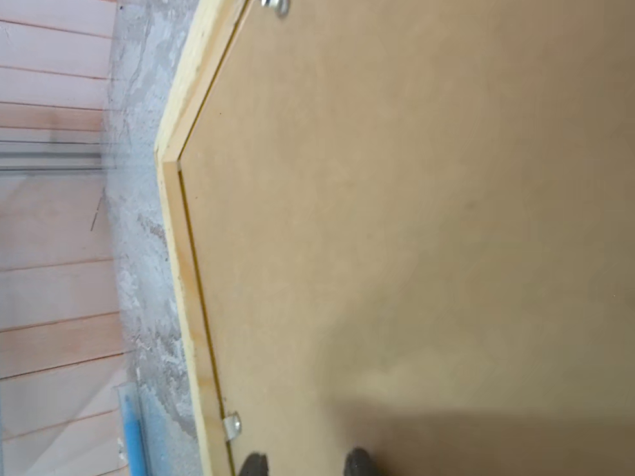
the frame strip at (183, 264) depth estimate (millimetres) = 190
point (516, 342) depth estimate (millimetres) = 63
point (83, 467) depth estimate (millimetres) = 544
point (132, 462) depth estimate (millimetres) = 424
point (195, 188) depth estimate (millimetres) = 185
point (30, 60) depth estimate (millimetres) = 439
